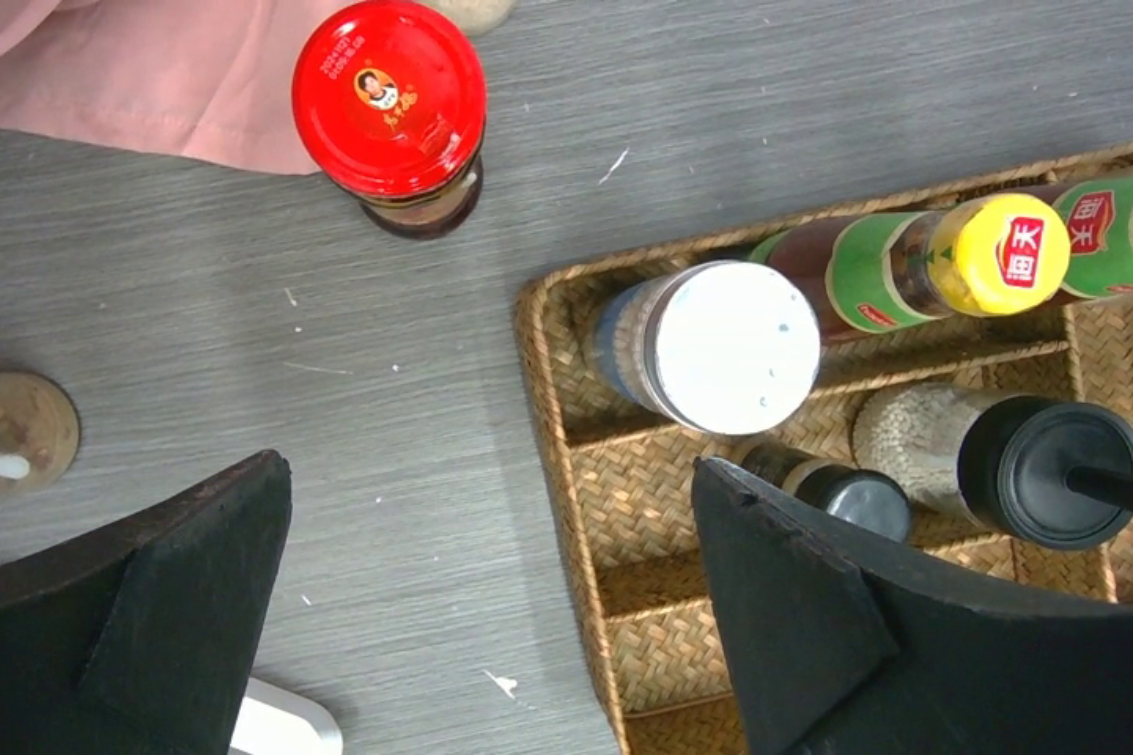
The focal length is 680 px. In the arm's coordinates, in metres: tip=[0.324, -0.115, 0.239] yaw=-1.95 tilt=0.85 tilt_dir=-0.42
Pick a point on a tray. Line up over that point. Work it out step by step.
Tray: at (1072, 353)
Spot straight below the gripper: (479, 404)
Offset right in the image ≈ 0.278 m
Offset up in the image ≈ 0.027 m
Image right, in the arm's axes = (cos(yaw), sin(yaw)) = (cos(-1.95), sin(-1.95)) = (-0.370, -0.929)
Image up, in the arm's axes = (-sin(yaw), cos(yaw)) = (0.929, -0.370)
Move = offset right × image right + offset up × image up = 0.278 × (-0.370, -0.929) + 0.027 × (0.929, -0.370) = (-0.078, -0.268) m
New position = tip + move = (0.324, -0.115) + (-0.078, -0.268) = (0.246, -0.383) m
Length of the move = √((-0.078)² + (-0.268)²) = 0.279 m
Lined up before moving (within 0.02 m)? 0.279 ≥ 0.02, so no
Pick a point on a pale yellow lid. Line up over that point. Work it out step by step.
Pale yellow lid: at (998, 255)
Spot straight below the gripper: (479, 404)
Offset right in the image ≈ 0.138 m
Offset up in the image ≈ 0.051 m
Image right, in the arm's axes = (cos(yaw), sin(yaw)) = (cos(-1.95), sin(-1.95)) = (-0.370, -0.929)
Image up, in the arm's axes = (-sin(yaw), cos(yaw)) = (0.929, -0.370)
Move = offset right × image right + offset up × image up = 0.138 × (-0.370, -0.929) + 0.051 × (0.929, -0.370) = (-0.004, -0.147) m
New position = tip + move = (0.324, -0.115) + (-0.004, -0.147) = (0.320, -0.262) m
Length of the move = √((-0.004)² + (-0.147)²) = 0.147 m
Lined up before moving (within 0.02 m)? 0.147 ≥ 0.02, so no
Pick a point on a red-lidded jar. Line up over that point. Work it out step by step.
Red-lidded jar: at (386, 79)
Spot straight below the gripper: (479, 404)
Offset right in the image ≈ -0.033 m
Offset up in the image ≈ 0.117 m
Image right, in the arm's axes = (cos(yaw), sin(yaw)) = (cos(-1.95), sin(-1.95)) = (-0.370, -0.929)
Image up, in the arm's axes = (-sin(yaw), cos(yaw)) = (0.929, -0.370)
Move = offset right × image right + offset up × image up = -0.033 × (-0.370, -0.929) + 0.117 × (0.929, -0.370) = (0.121, -0.013) m
New position = tip + move = (0.324, -0.115) + (0.121, -0.013) = (0.445, -0.128) m
Length of the move = √(0.121² + (-0.013)²) = 0.122 m
Lined up before moving (within 0.02 m)? 0.122 ≥ 0.02, so no
